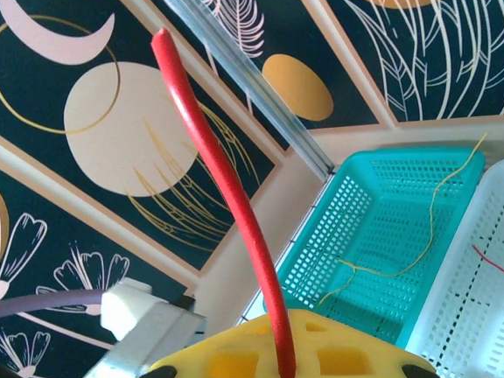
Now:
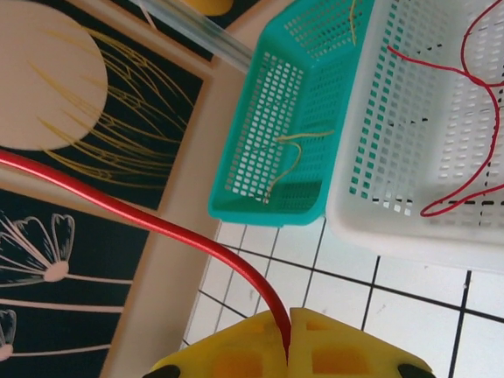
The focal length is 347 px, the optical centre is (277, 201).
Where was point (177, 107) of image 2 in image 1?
[246, 183]
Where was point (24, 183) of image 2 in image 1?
[102, 221]
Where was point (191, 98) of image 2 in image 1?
[260, 178]
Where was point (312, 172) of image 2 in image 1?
[362, 299]
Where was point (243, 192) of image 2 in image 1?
[295, 294]
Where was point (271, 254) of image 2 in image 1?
hidden
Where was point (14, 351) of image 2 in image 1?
[35, 373]
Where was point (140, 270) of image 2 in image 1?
hidden
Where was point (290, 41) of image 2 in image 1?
[370, 173]
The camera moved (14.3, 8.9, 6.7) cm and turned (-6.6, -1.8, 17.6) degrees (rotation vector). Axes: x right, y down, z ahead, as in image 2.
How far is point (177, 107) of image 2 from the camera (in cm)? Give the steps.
In image 1: (246, 183)
Lens distortion: small
Without the rotation = (246, 183) rotated by (6.6, 1.8, -17.6) degrees = (246, 152)
Shift in x = 246 - 177 = 69 px
Pixels from centre = 246 - 277 = -31 px
Depth = (focal length * move right - pixels from centre * move ahead) / shift = (347 * 14.3 - (-31) * 6.7) / 69 = (4962.1 - (-207.7)) / 69 = 5169.8 / 69 = 74.9 cm
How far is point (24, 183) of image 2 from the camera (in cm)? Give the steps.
In image 1: (102, 221)
Lens distortion: small
Without the rotation = (102, 221) rotated by (6.6, 1.8, -17.6) degrees = (125, 231)
Shift in x = 125 - 24 = 101 px
Pixels from centre = 125 - 277 = -152 px
Depth = (focal length * move right - pixels from centre * move ahead) / shift = (347 * 14.3 - (-152) * 6.7) / 101 = (4962.1 - (-1018.4)) / 101 = 5980.5 / 101 = 59.2 cm
